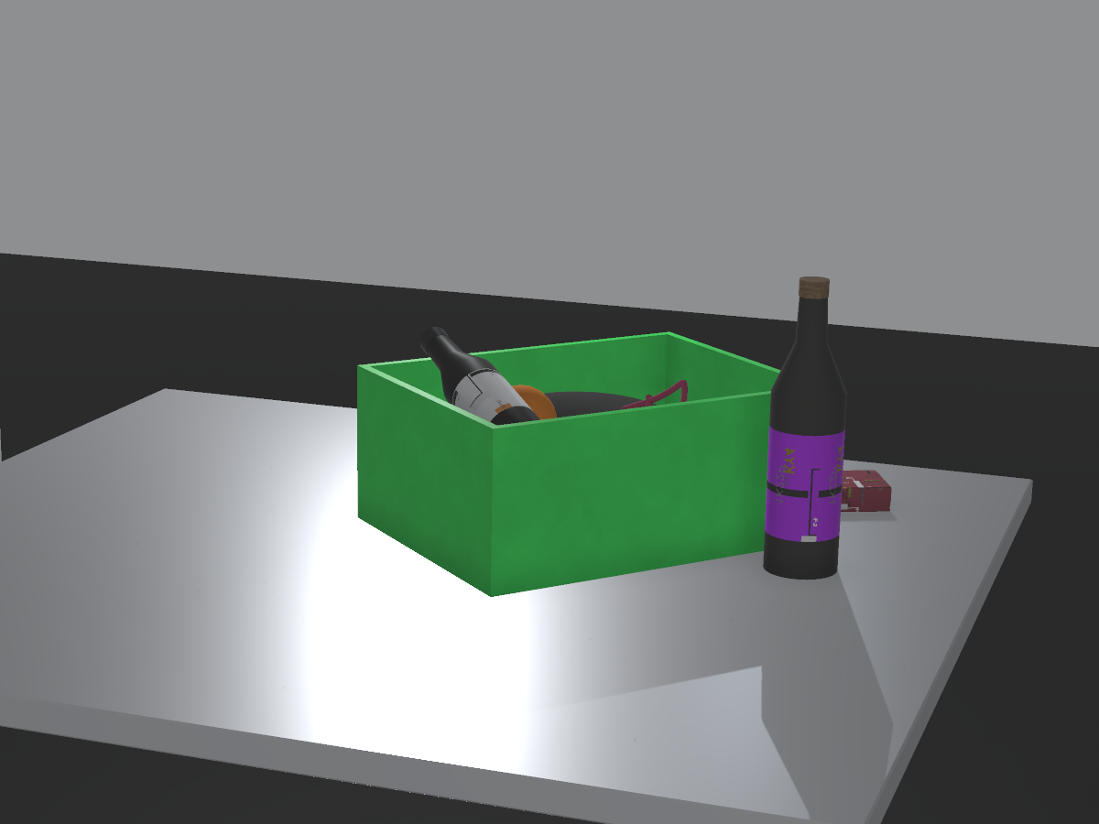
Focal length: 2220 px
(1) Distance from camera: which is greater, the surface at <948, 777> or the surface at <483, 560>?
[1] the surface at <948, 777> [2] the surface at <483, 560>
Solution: [1]
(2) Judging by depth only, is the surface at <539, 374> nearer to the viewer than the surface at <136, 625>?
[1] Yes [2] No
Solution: [2]
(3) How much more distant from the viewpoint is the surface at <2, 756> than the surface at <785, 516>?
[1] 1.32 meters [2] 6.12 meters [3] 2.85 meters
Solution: [1]
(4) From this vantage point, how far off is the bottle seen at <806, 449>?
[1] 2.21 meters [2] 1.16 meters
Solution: [1]
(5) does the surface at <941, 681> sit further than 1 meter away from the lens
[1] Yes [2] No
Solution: [1]
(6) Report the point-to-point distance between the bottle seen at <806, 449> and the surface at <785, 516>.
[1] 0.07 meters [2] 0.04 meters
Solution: [1]
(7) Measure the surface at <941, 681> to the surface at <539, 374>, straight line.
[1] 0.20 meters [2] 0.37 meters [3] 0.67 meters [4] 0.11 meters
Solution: [3]
